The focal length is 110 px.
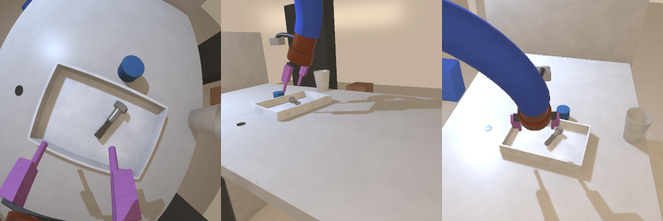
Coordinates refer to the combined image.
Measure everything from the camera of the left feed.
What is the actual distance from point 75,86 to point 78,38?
12.3cm

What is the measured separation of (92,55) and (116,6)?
0.697 feet

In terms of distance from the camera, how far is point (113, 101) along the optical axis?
8.77 inches

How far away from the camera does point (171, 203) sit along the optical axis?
0.734 metres

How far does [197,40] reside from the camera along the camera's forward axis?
143.7 centimetres

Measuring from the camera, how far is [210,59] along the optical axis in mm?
965

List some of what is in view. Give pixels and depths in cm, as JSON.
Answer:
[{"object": "cup", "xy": [207, 120], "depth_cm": 18.8}, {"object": "bolt", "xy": [112, 118], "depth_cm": 20.2}, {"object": "coin", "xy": [18, 90], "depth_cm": 18.8}, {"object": "cylinder", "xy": [130, 69], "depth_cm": 19.2}, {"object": "tray", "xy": [86, 110], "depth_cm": 21.4}]

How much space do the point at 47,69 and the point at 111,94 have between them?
0.498 ft

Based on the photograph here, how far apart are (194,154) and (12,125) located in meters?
2.085

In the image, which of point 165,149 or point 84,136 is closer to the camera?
point 84,136

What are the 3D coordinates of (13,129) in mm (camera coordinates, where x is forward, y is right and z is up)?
(185, -226, -48)

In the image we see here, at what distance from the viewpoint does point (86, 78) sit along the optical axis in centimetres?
21.4

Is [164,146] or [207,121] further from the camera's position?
[164,146]

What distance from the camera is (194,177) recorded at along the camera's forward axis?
1361mm

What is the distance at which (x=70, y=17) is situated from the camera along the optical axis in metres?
0.211

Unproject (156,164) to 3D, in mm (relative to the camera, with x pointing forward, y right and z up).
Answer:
(243, 121, -136)

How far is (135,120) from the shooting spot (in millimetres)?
230
